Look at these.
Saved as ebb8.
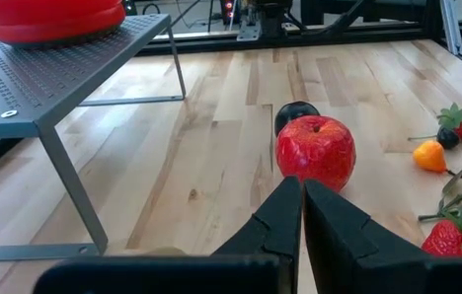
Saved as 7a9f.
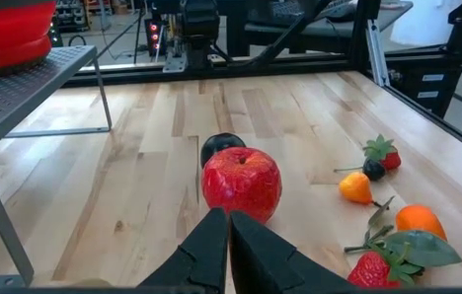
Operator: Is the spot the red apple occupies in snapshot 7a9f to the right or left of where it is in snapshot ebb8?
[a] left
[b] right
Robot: a
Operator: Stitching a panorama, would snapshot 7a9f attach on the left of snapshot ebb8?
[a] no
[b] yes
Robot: a
